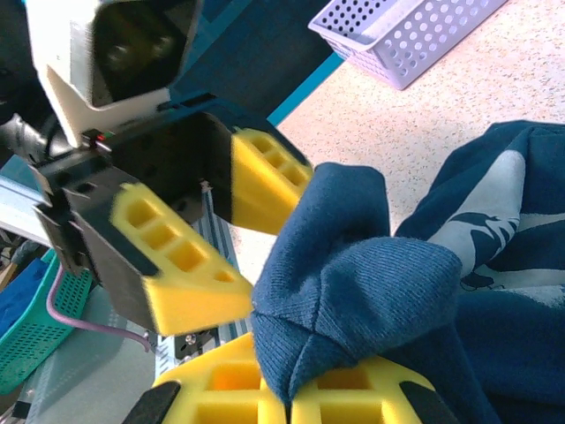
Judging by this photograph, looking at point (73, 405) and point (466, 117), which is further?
point (73, 405)

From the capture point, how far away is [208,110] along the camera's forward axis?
170 mm

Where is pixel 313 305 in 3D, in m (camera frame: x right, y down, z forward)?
(0.006, 0.018, 0.068)

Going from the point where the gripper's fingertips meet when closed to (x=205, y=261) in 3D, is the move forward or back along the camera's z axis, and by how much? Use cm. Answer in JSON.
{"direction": "forward", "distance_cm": 2.9}

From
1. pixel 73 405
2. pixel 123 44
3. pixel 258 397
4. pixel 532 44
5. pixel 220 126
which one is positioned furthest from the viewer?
pixel 73 405

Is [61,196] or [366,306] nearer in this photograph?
[366,306]

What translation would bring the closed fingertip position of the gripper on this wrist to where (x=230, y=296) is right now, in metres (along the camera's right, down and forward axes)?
(-0.019, -0.007, 0.025)

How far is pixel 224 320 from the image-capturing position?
12.6 cm

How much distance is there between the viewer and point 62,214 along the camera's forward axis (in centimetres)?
14.1

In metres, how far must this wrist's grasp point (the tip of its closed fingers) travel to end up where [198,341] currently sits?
0.376

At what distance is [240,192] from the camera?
180mm

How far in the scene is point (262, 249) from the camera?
1.509 feet

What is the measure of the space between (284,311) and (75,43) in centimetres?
11.2

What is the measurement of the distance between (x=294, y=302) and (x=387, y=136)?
1.289 feet

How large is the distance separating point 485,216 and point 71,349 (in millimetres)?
768

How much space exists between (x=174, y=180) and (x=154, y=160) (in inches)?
0.75

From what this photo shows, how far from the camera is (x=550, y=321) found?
0.180 metres

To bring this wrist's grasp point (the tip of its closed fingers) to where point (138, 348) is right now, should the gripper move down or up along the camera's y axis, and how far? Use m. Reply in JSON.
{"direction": "down", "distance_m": 0.169}

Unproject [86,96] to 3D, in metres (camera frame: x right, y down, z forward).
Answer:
(-0.072, -0.043, 0.125)

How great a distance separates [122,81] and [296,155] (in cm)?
8.2

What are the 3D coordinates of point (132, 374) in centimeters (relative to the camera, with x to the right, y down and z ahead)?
(-21.9, 23.0, 49.6)

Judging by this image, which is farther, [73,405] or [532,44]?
[73,405]

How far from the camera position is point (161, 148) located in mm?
160

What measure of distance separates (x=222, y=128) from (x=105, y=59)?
0.197 ft

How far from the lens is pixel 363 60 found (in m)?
0.481

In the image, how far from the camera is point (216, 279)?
12.2 cm

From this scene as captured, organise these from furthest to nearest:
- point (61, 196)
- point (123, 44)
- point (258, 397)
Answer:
point (61, 196) > point (123, 44) > point (258, 397)
